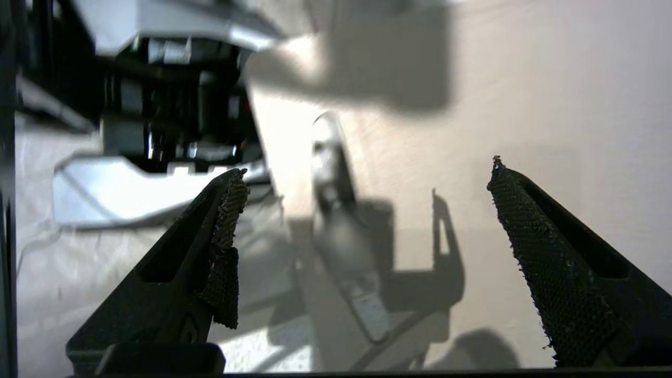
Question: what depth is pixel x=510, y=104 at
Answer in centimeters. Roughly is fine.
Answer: roughly 20 centimeters

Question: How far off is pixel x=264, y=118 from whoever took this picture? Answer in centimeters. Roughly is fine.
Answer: roughly 20 centimeters

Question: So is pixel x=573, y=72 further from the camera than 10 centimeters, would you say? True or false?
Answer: true

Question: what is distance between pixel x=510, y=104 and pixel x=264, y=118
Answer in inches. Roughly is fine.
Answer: roughly 6 inches

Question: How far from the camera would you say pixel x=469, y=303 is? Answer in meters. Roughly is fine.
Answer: roughly 0.21 meters

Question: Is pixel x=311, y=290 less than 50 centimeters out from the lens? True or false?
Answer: true

